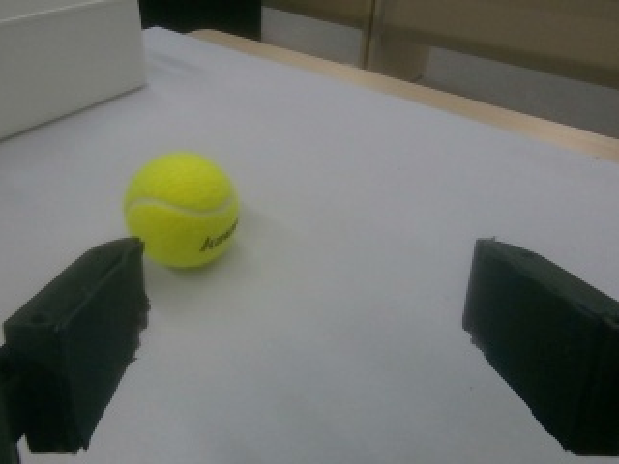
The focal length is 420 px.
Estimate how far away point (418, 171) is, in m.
0.34
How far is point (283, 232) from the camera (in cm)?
28.7
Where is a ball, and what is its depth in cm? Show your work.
Location: (182, 209)
Edge pixels: (140, 168), (224, 252)
Size in the image = √((224 - 140)² + (252 - 168)²) = 119 px
Physical size ≈ 6.6 cm
Depth = focal length · physical size / size in the image = 420 · 6.6 / 119 = 23.3 cm
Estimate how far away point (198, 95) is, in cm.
45.3
